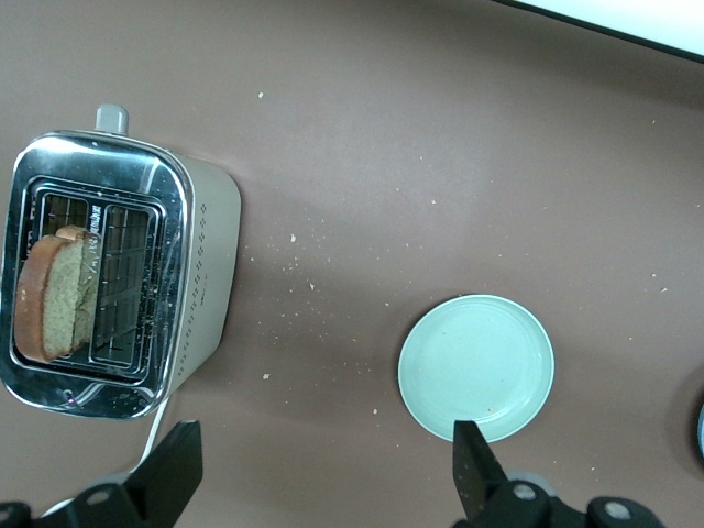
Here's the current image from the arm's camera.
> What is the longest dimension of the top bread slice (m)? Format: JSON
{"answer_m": 0.105}
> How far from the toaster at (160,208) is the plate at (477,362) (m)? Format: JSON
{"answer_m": 0.418}
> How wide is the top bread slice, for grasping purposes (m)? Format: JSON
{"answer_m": 0.062}
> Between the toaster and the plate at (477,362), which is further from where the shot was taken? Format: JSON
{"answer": "plate"}
